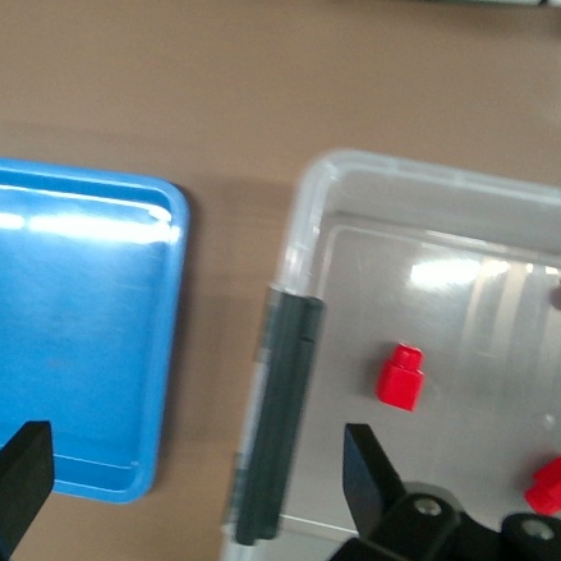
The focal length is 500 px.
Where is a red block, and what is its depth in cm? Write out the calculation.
Location: (400, 376)
Edge pixels: (392, 406), (412, 347)
Apparent size = √((412 - 392)² + (406 - 347)²) = 62 px
True size ≈ 5.9 cm
Depth = focal length · true size / apparent size = 500 · 5.9 / 62 = 47.6 cm
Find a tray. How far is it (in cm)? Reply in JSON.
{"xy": [46, 323], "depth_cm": 53.1}
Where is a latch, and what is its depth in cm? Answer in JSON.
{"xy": [283, 413], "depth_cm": 34.0}
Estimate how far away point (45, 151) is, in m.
0.53
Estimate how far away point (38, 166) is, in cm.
50.1
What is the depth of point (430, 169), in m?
0.33
